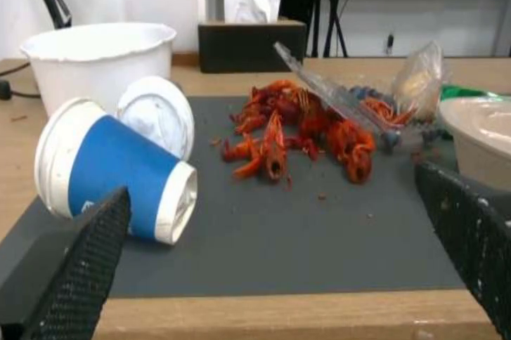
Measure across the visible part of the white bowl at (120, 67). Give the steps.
Actual size ≈ 18.3 cm
Opposite edges: (34, 71), (170, 66)
Size in pixels = √((170 - 34)² + (71 - 66)²) = 136 px
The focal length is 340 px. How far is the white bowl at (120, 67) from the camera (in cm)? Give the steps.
Depth = focal length · actual size / size in pixels = 340 · 18.3 / 136 = 45.8 cm
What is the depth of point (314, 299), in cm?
26.2
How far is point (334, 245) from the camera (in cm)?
31.1
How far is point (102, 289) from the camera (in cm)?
9.8
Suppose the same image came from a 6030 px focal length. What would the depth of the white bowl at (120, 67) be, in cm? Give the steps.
Depth = focal length · actual size / size in pixels = 6030 · 18.3 / 136 = 811.4 cm
